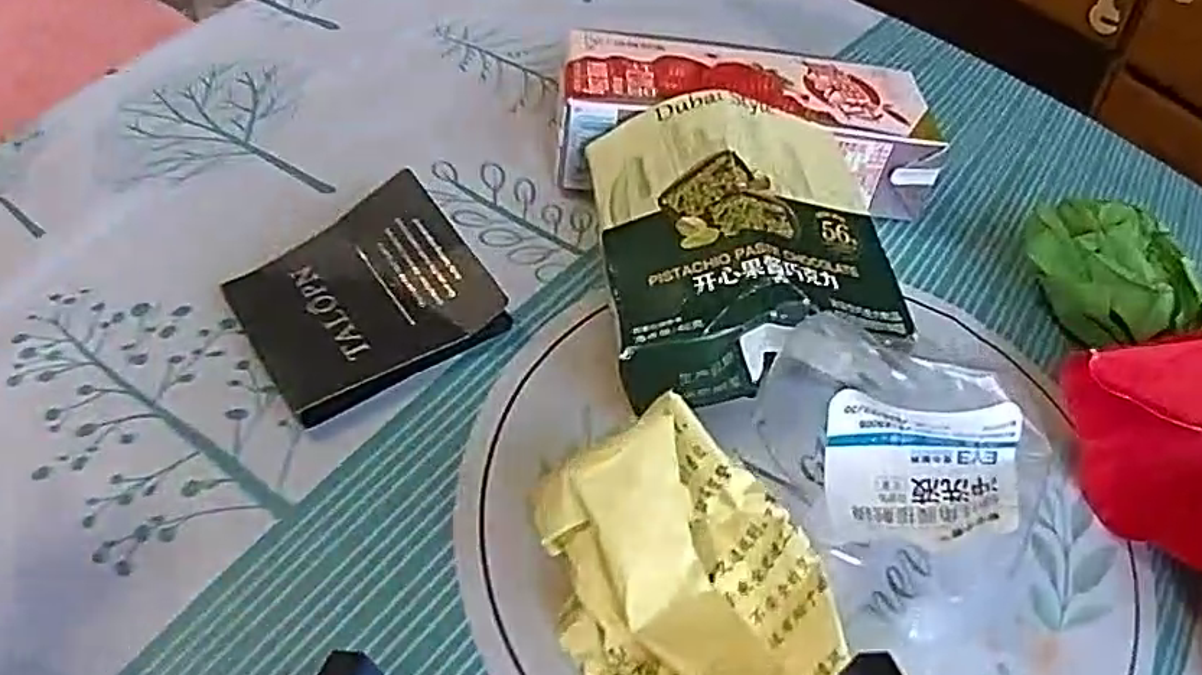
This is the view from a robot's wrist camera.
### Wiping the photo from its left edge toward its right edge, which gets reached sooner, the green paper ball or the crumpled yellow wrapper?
the crumpled yellow wrapper

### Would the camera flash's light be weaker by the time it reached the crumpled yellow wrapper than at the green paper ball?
no

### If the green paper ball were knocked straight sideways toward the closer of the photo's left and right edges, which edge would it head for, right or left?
right

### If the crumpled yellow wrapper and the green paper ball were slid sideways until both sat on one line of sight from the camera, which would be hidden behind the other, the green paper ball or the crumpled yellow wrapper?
the green paper ball

